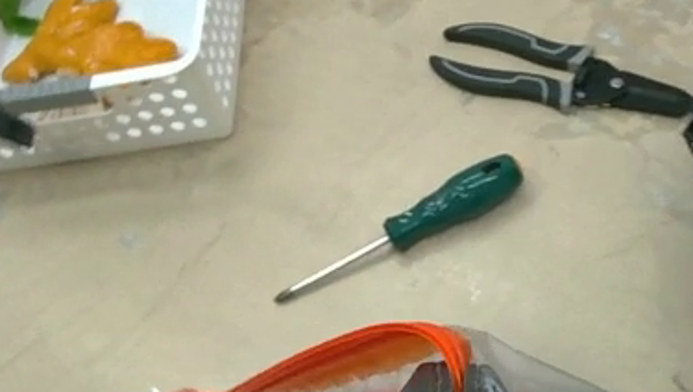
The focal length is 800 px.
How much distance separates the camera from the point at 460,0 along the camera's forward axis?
0.580 metres

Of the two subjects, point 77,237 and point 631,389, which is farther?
point 77,237

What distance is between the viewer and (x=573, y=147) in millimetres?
487

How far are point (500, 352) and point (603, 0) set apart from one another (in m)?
0.276

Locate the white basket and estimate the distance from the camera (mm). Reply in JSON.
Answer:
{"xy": [199, 108], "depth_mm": 528}

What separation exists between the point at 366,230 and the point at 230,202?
9.5 cm

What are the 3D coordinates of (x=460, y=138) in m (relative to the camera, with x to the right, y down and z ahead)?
(0.075, -0.037, 0.512)

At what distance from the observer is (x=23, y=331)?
51.4 centimetres

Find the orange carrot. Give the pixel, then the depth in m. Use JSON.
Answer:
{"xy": [86, 35], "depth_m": 0.614}

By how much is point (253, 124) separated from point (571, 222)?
0.748ft

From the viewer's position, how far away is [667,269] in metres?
0.426

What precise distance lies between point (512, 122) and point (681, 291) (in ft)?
0.505

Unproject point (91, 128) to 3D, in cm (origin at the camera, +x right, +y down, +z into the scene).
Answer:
(-15.9, -4.3, 54.1)

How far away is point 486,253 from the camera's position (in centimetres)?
46.1

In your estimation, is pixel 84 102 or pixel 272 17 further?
pixel 272 17

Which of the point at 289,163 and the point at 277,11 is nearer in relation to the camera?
the point at 289,163

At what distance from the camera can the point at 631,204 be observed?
45.5cm

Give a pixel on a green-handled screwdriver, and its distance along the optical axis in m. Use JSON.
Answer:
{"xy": [413, 224], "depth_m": 0.465}

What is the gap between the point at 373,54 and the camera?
0.572 m

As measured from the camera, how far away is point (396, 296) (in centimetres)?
46.2
